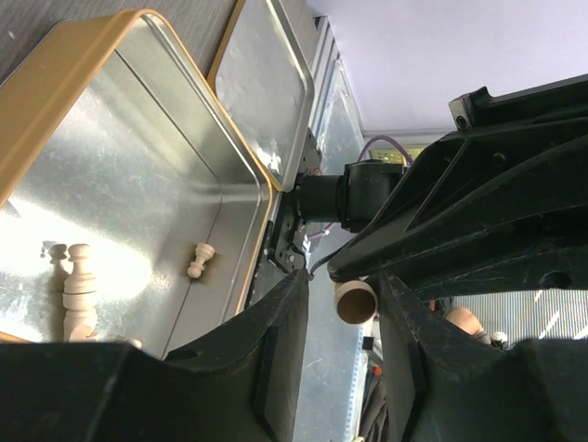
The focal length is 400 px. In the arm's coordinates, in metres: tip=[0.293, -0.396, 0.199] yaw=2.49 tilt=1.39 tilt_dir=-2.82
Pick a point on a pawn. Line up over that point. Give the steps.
Pawn: pixel (204, 250)
Where the gripper would land: (339, 273)
Error right in the picture: about 0.138 m, after correcting for the viewing angle (in raw pixels, the point is left of the landing spot)
Error up in the picture: about 0.009 m
Picture right, in the arm's axes = (cos(yaw), sin(yaw)) = (cos(2.49), sin(2.49)) = (-0.795, 0.606)
Picture up, in the arm's axes = (-sin(yaw), cos(yaw)) = (-0.606, -0.795)
Move = error right * picture right + error up * picture up = 0.138 * (-0.795, 0.606) + 0.009 * (-0.606, -0.795) = (-0.115, 0.076) m
Target = tip + move = (0.293, -0.396) + (-0.115, 0.076) = (0.178, -0.320) m
Distance to move = sqrt((-0.115)^2 + 0.076^2) = 0.138 m
Lined up already (within 0.02 m)? 0.138 >= 0.02, so no
